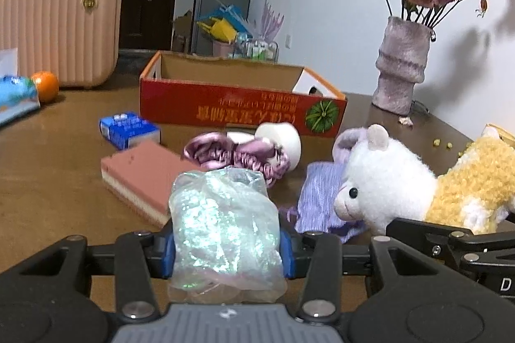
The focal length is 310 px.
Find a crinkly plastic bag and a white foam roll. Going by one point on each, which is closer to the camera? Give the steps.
Crinkly plastic bag: pixel (225, 219), depth: about 11.6 cm
White foam roll: pixel (292, 140), depth: about 35.2 cm
Compare the depths: 11.6 < 35.2
Answer: crinkly plastic bag
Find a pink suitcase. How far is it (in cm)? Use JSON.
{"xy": [59, 13], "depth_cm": 48.3}
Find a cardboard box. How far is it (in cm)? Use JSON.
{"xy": [181, 90], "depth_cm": 44.5}
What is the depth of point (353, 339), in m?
0.049
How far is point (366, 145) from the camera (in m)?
0.184
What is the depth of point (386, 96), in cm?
71.4
